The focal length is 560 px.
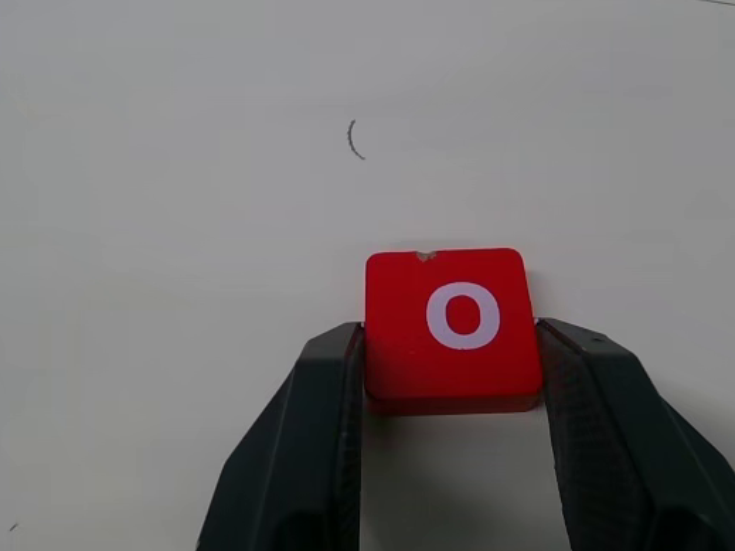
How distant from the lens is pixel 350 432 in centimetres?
7.0

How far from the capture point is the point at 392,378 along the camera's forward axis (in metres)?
0.094

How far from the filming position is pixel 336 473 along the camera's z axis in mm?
62

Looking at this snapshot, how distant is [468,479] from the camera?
10.4 centimetres

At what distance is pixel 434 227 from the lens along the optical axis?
13.6cm

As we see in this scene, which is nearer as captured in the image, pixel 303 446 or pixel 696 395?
pixel 303 446

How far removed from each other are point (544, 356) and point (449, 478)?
0.031 metres

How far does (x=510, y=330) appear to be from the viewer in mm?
97

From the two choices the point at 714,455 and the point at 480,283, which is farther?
the point at 480,283

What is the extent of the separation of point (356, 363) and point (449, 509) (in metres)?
0.038

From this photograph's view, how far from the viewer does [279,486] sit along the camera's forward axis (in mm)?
61

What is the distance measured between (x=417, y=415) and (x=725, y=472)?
58 millimetres

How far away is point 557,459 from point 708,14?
0.166 m

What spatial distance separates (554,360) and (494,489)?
0.104 feet

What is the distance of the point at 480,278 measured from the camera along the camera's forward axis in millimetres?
102

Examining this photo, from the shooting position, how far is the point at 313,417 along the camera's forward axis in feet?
0.224

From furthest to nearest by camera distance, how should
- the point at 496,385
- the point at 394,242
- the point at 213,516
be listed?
1. the point at 394,242
2. the point at 496,385
3. the point at 213,516

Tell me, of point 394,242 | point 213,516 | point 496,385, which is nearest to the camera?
point 213,516

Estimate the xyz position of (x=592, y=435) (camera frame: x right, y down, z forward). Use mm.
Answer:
(29, 20, 69)

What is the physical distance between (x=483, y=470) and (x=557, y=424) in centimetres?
2.5

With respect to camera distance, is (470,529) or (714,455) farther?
(470,529)

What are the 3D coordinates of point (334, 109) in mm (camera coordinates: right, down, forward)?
(-9, -47, 160)

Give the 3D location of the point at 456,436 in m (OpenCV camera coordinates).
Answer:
(0.018, 0.032, 0.109)
